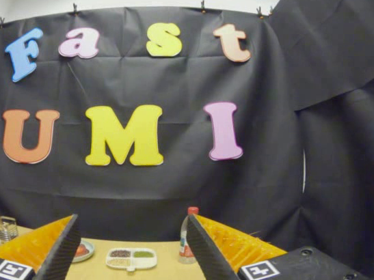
Along the viewing direction, how far away is point x=49, y=75? In metres, please. Reply in plain English.
Answer: Somewhere near 0.938 m.
Point x=293, y=201 is further than point x=97, y=272 by how much? In metres, please. Reply in plain English.
Answer: Just about 0.490 m.
How much distance separates the camera from point x=30, y=139? In metres, please. Reply in plain English.
Answer: Roughly 0.880 m.
